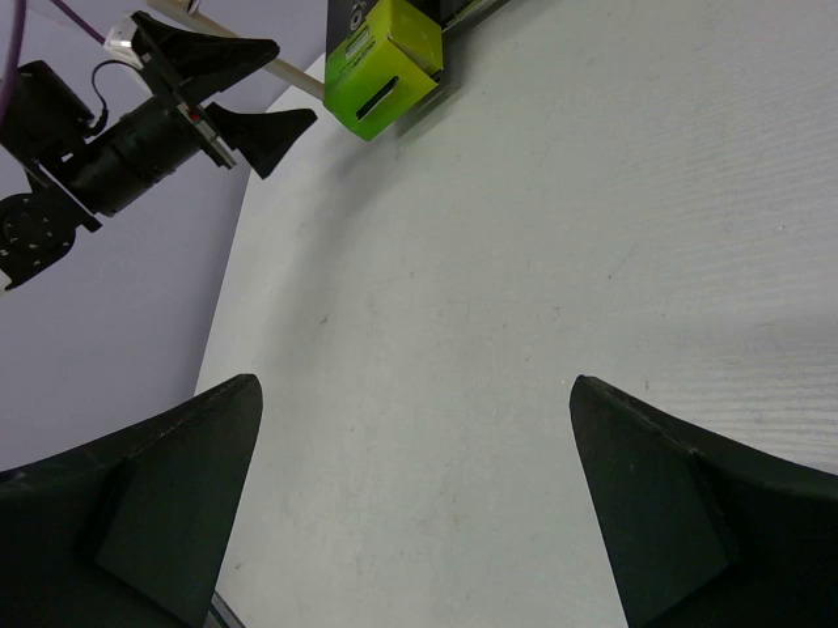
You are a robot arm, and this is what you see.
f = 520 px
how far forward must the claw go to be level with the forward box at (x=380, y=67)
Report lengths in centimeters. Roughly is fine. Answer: 33 centimeters
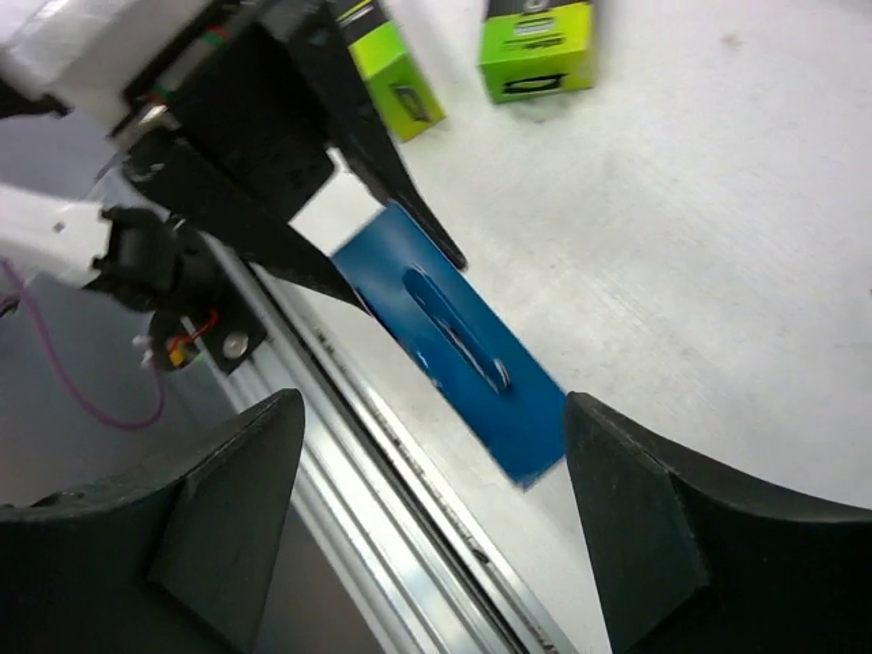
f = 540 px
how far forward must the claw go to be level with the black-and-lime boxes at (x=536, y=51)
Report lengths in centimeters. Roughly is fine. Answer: 40 centimeters
